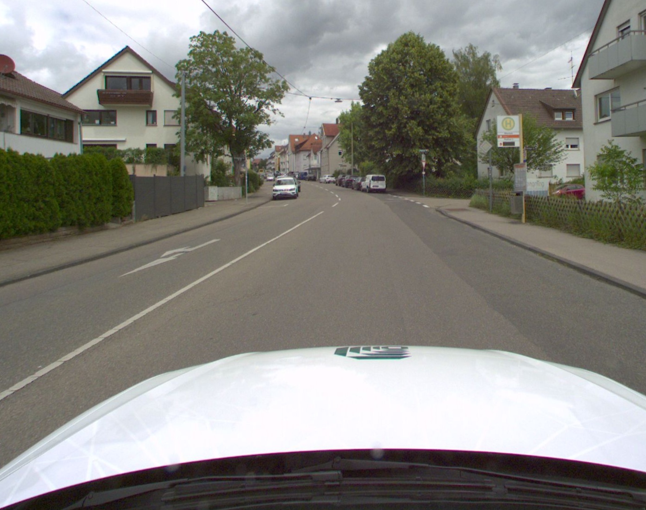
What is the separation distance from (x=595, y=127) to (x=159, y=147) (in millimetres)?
31102

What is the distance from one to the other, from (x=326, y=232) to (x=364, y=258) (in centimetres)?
456

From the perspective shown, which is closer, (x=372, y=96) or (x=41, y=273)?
(x=41, y=273)

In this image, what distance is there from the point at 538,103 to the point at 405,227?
40.6 meters

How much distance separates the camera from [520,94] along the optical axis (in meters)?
46.5

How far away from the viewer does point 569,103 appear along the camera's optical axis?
45.9m

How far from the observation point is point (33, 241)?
44.2 ft

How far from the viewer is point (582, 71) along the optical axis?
20.4 metres

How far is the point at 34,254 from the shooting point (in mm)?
11478

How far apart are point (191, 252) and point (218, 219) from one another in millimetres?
9054

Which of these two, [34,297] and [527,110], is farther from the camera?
[527,110]

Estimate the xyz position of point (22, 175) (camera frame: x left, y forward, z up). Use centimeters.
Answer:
(789, 1261, 217)

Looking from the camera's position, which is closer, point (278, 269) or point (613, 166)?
point (278, 269)

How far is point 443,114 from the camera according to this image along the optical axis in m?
40.7

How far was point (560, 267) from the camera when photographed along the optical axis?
725cm

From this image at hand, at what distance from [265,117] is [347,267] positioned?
89.5 feet

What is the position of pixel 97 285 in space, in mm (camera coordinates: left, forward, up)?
(3596, 7908, -430)

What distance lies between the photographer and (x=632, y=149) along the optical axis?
1742 centimetres

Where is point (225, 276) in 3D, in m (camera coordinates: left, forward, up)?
(1.55, 7.70, -0.30)

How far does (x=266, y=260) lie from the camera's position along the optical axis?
29.6ft

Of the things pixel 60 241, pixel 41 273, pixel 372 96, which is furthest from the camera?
pixel 372 96

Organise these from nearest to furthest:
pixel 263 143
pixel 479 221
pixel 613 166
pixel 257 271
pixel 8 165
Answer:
pixel 257 271, pixel 8 165, pixel 479 221, pixel 613 166, pixel 263 143

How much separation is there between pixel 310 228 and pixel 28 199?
7715 mm
